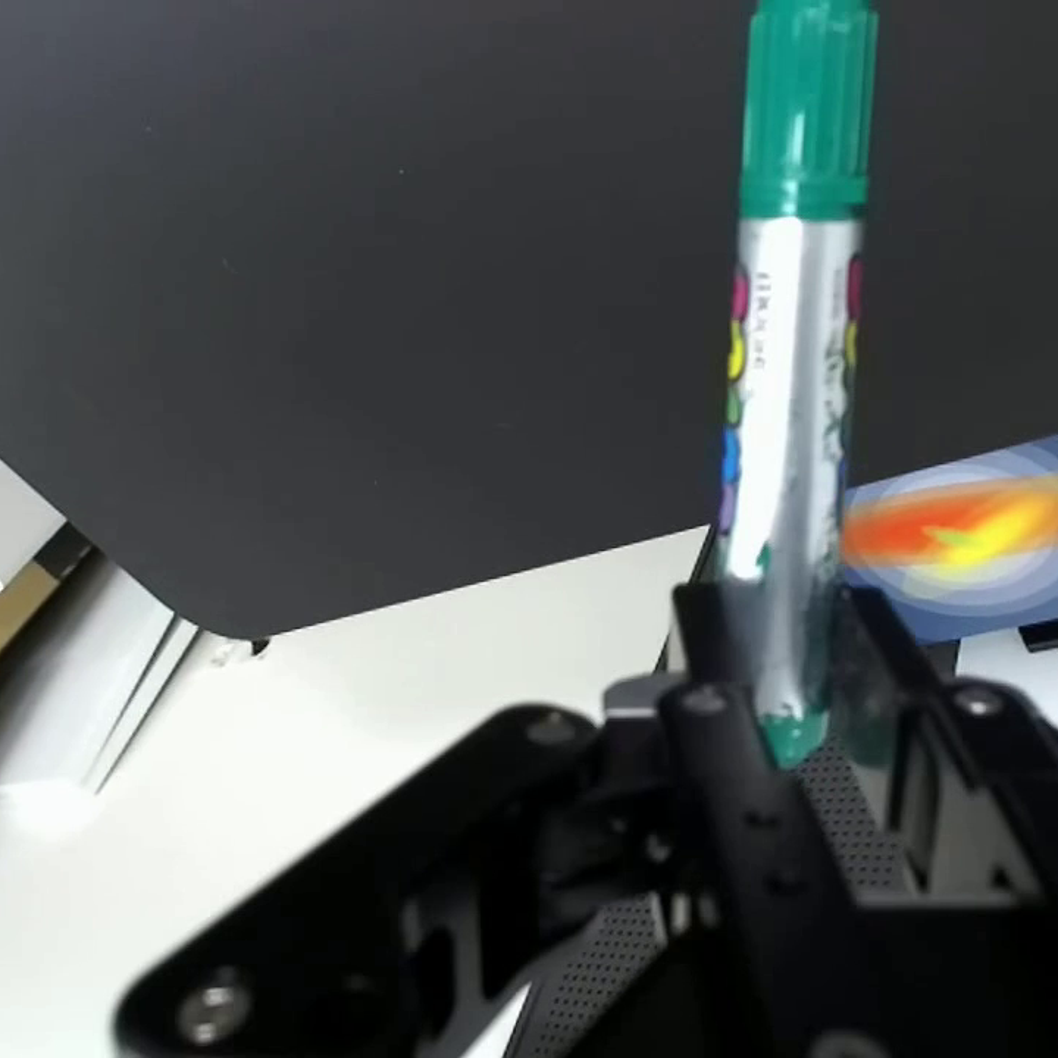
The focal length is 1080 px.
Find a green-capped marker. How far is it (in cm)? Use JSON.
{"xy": [792, 134], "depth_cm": 15.0}
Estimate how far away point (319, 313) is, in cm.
46.6
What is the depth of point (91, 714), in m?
1.718
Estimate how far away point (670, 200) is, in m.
0.367
